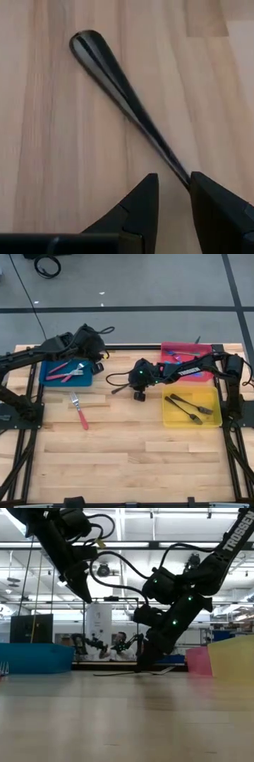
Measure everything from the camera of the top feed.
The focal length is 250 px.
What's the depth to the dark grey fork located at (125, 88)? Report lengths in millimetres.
129 mm
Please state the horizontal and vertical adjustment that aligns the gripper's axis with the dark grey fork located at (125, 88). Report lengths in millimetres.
left: 25 mm, up: 35 mm
